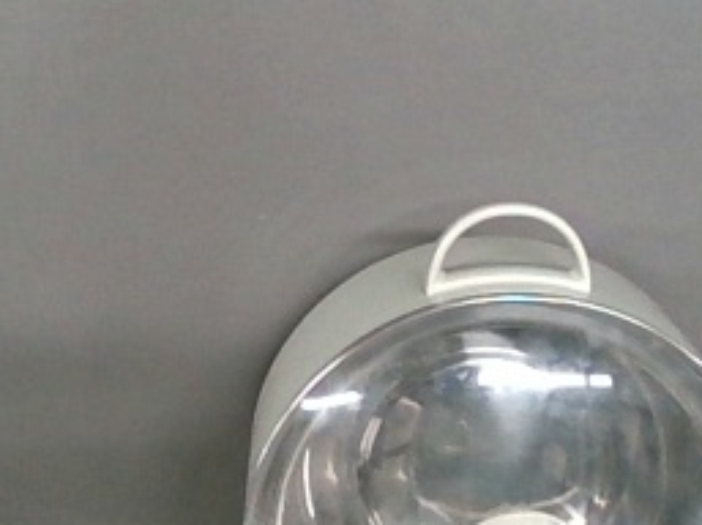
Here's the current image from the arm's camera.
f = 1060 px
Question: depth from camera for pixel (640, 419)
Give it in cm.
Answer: around 54.0 cm

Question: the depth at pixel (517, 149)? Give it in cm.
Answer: around 57.2 cm

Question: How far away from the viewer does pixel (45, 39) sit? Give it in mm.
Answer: around 551 mm

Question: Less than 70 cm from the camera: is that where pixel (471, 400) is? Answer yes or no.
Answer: yes

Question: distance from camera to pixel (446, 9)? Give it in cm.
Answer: around 55.5 cm

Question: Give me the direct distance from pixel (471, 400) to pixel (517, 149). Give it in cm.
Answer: around 13.8 cm

